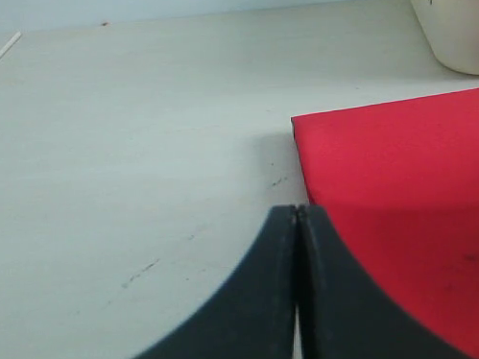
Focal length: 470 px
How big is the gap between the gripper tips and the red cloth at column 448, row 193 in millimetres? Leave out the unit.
245
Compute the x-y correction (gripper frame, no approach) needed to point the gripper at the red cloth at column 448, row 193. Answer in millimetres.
108 right, 100 down
